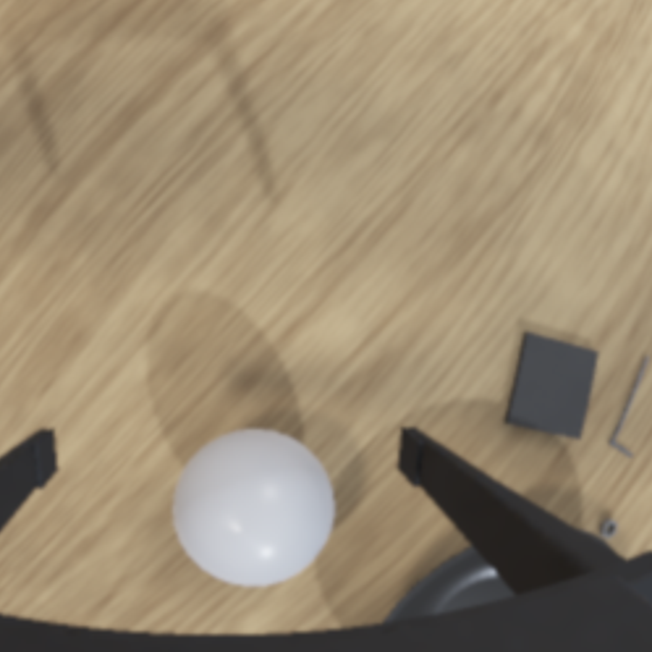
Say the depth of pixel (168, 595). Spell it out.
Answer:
twenty-two centimetres
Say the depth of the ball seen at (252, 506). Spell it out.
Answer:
sixteen centimetres
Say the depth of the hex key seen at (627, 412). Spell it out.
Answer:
twenty-three centimetres
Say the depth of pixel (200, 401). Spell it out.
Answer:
twenty-three centimetres
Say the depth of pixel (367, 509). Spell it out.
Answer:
twenty-three centimetres
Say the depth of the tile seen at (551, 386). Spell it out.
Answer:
twenty-three centimetres
